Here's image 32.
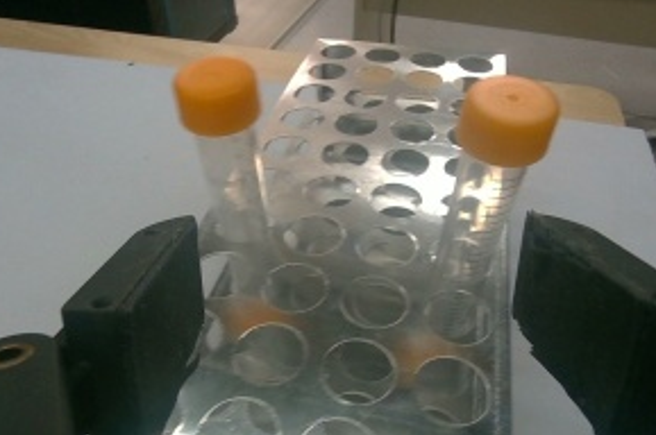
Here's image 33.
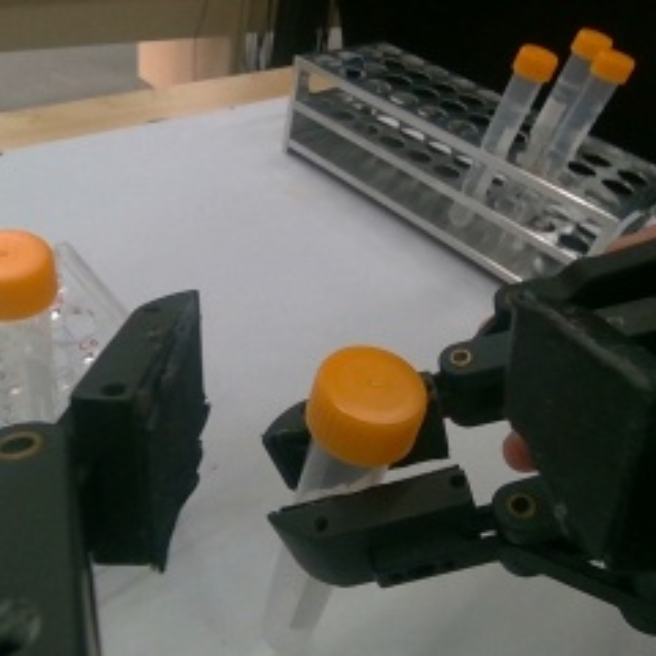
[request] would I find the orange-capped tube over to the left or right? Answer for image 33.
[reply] left
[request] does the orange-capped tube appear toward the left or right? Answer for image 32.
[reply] right
